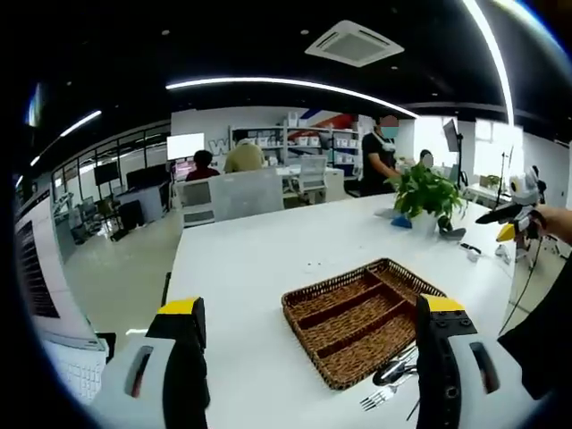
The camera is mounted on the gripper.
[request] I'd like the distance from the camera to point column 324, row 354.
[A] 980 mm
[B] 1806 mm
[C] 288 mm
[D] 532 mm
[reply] [C] 288 mm
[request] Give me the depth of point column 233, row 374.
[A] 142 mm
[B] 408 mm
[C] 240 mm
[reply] [C] 240 mm
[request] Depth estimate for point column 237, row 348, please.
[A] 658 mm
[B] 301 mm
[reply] [B] 301 mm
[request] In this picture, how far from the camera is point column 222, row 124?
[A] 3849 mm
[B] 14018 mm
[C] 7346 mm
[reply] [A] 3849 mm
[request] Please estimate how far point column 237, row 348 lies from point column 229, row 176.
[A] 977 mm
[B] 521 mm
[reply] [A] 977 mm
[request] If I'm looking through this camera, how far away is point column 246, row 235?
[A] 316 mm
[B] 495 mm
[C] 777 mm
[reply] [C] 777 mm
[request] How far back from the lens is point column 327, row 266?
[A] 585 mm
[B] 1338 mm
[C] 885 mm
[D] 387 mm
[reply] [A] 585 mm
